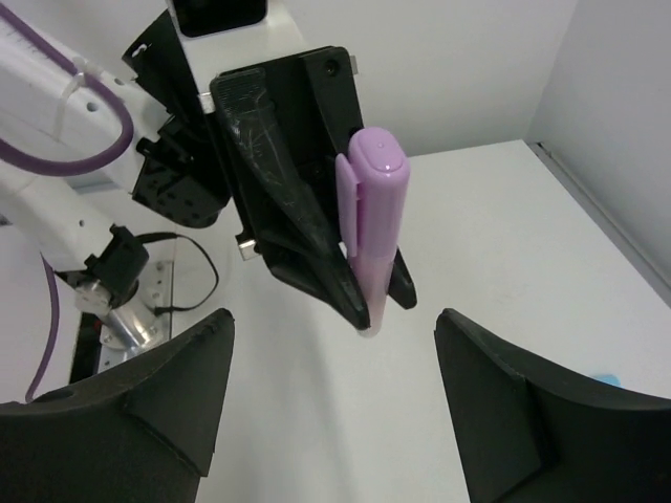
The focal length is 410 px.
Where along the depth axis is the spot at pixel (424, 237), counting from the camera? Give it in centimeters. 66.7 cm
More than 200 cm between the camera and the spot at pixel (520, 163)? no
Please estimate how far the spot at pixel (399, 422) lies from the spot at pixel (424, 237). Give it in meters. 0.299 m
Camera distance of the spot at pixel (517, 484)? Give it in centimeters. 8.3 cm
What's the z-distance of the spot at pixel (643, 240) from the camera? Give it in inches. 27.0 in
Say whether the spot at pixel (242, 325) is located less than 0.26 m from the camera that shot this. no
